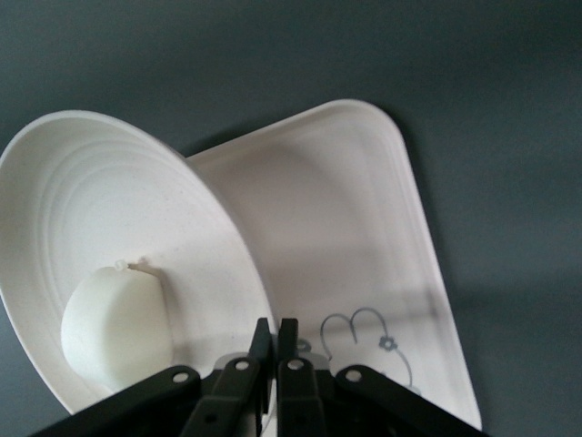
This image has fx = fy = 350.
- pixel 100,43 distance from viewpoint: 10.3 in
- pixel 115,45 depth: 10.1 in
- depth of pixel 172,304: 7.5 in
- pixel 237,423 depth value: 3.7 in
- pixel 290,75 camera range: 8.5 in
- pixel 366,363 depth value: 8.6 in
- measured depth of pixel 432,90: 7.6 in
